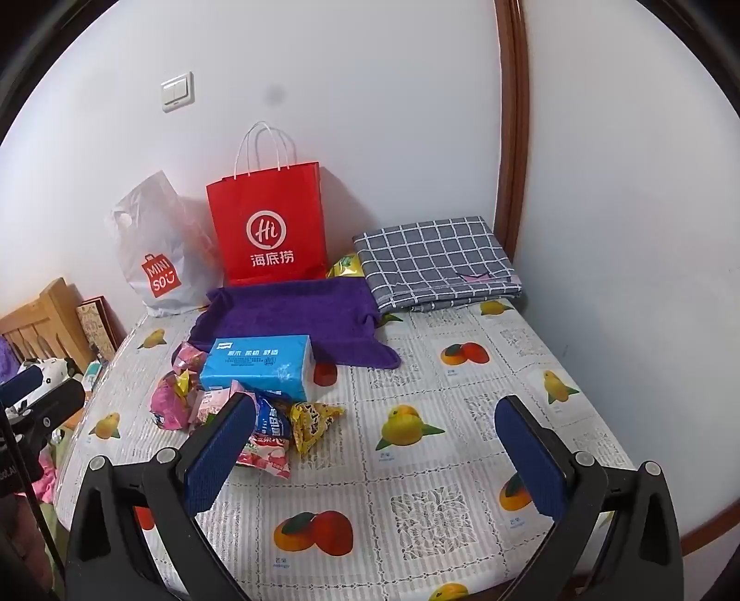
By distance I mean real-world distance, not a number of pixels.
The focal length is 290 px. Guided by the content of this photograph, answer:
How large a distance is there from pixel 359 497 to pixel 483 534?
14.1 cm

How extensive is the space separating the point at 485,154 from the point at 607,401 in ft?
2.091

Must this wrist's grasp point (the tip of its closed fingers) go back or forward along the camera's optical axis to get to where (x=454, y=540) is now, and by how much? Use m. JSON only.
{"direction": "forward", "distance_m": 0.085}

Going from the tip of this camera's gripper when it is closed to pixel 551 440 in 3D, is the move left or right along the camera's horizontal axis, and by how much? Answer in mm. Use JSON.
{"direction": "right", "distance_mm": 54}

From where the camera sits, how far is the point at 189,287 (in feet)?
1.749

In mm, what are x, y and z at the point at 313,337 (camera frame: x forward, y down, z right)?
(489, 39, -109)

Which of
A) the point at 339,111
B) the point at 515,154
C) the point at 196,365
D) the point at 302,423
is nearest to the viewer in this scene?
the point at 302,423

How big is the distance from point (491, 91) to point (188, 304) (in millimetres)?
897

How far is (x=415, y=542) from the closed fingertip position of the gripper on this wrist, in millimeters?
215

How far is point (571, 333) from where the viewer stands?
52.4 centimetres

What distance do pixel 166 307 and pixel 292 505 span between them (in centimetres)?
55.3

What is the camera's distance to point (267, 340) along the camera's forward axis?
394 millimetres

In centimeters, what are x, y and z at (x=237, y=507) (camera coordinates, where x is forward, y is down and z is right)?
(23.8, 21.8, -15.7)

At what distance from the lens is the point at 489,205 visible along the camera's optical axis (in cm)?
68.5

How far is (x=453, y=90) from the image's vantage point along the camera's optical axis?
0.496 metres

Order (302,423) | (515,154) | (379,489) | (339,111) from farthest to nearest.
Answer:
(515,154)
(339,111)
(302,423)
(379,489)

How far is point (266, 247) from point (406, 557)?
575 mm

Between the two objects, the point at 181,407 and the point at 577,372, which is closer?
the point at 181,407

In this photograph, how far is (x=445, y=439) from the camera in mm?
319

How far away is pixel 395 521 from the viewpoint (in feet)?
0.780

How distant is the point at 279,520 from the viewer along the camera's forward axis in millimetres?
233

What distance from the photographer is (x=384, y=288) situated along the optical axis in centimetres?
54.6

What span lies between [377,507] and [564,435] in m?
0.259

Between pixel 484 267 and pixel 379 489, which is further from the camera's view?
pixel 484 267

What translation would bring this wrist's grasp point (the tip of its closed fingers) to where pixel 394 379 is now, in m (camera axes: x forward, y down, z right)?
(0.280, 0.058, 0.025)

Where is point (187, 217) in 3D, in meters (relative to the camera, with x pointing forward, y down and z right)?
(0.499, -0.214, -0.414)
